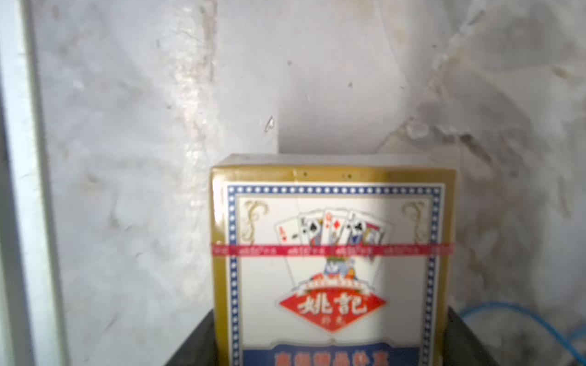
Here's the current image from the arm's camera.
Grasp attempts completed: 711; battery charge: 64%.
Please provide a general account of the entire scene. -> A boxed item with gold edges, a white front and a red strip across it is positioned at the bottom of the view, with dark gripper parts on either side. Behind it is a pale, marbled surface with some marks. A thin blue cord or cable is visible at the lower right, and a light-coloured strip runs along the left side.
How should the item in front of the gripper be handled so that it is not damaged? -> It should be gripped gently and evenly on opposite sides so that the packaging is not crushed.
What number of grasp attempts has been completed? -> A total of 711 grasp attempts have been completed.
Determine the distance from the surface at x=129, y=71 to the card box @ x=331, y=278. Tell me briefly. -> They're about 9.7 cm apart.
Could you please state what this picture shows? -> The picture shows a box of playing cards with Chinese lettering in front of a pale, marbled surface.
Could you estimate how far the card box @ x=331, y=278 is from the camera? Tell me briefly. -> Maybe 7.8 cm.
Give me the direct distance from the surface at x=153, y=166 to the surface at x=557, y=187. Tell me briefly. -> It's about 16.0 cm.
